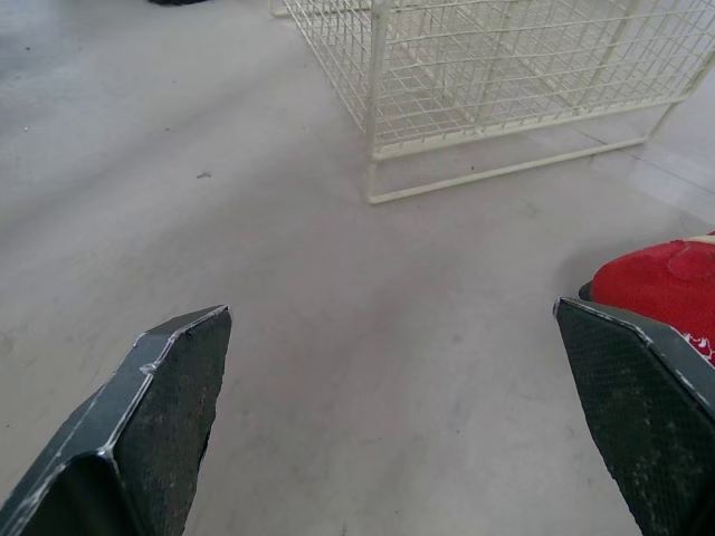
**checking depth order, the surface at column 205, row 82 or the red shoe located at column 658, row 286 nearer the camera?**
The red shoe located at column 658, row 286

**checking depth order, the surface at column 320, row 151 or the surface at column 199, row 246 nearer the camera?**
The surface at column 199, row 246

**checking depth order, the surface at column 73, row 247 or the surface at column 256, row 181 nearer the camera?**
The surface at column 73, row 247

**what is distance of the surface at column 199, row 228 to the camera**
21.2cm

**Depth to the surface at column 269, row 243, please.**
20.8cm

